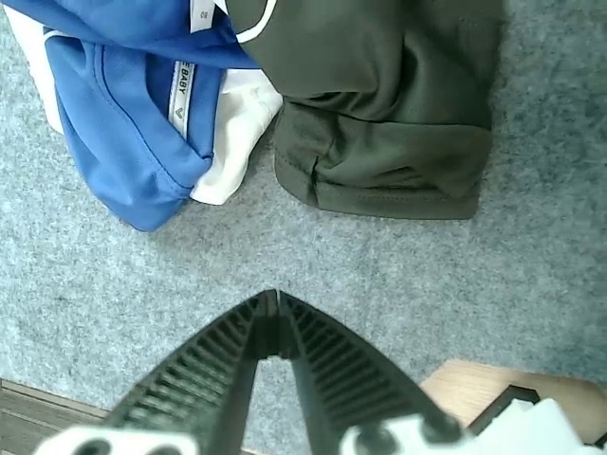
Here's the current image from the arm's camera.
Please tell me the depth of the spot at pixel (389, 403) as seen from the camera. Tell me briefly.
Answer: Estimated at 8.6 centimetres.
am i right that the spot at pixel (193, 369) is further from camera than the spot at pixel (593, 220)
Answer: no
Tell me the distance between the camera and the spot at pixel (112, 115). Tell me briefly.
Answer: Its depth is about 22.2 centimetres.
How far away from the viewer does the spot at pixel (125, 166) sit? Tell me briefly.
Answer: It's roughly 22.5 centimetres from the lens.
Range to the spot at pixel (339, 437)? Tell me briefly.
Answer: 7.8 centimetres, roughly.
